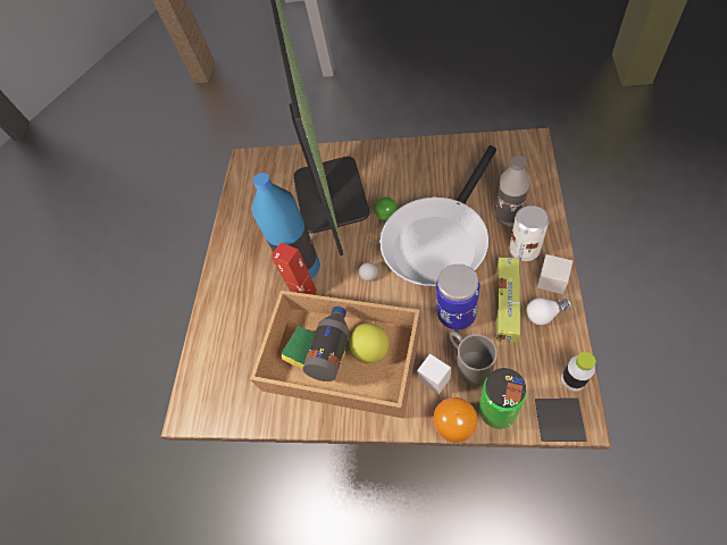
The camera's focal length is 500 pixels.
the bulb at column 545, row 309 distance from viewpoint = 0.99 m.
pixel column 440, row 452 observed depth = 1.82 m.
camera proximity the monitor at column 335, row 169 vs the bottle at column 327, row 346 = The bottle.
pixel column 9, row 403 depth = 2.17 m.
